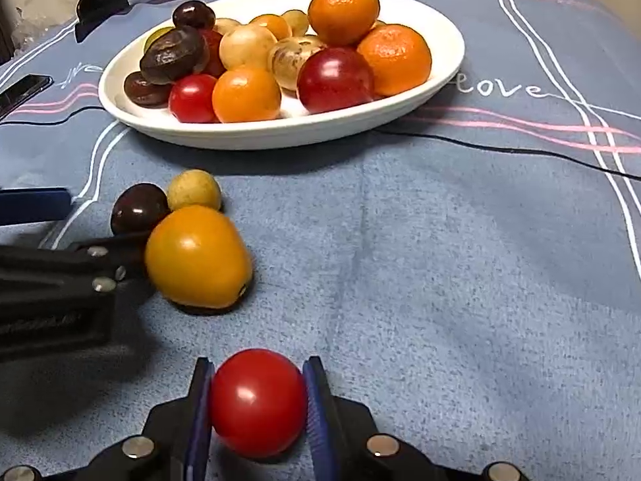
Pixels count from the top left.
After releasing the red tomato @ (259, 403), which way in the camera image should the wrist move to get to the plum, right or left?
left
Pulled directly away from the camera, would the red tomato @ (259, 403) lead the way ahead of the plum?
no
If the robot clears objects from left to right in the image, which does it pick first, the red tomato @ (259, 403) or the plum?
the plum
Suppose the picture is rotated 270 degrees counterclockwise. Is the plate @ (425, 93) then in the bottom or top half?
bottom
